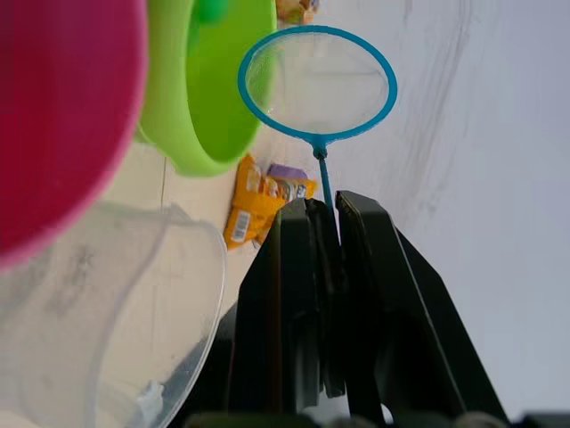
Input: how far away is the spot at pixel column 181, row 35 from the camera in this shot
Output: I'd say 14.4cm.
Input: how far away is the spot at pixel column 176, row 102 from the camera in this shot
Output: I'd say 15.8cm.
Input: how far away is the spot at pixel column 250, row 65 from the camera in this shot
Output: I'd say 16.8cm.
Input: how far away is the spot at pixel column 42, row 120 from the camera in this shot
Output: I'd say 14.1cm.
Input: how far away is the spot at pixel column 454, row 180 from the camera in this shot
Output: I'd say 65.3cm.
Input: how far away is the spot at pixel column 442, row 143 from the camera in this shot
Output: I'd say 64.7cm.
